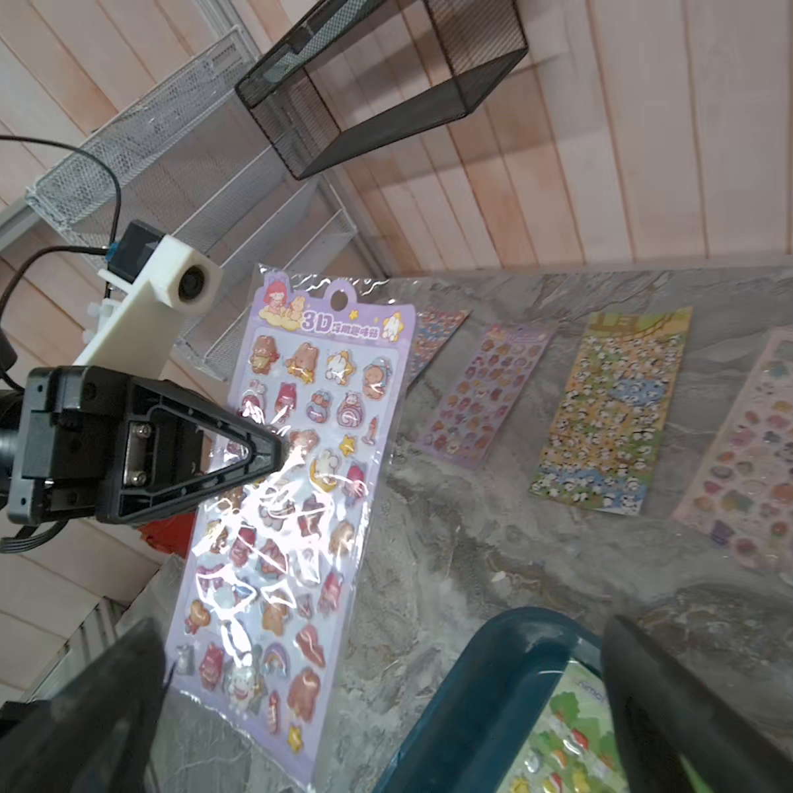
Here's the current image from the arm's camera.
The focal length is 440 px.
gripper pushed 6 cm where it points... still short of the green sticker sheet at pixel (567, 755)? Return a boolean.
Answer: true
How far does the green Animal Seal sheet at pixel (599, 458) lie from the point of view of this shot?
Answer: 40.5 cm
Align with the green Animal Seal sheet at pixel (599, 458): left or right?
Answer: right
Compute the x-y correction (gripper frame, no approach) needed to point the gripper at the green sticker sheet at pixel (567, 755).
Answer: right: 11.2 cm; down: 22.3 cm
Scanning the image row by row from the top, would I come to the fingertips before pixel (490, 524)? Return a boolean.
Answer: false
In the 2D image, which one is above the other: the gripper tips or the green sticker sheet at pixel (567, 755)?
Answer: the gripper tips
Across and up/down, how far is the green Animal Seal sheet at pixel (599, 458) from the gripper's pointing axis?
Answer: right: 19.2 cm; down: 14.4 cm
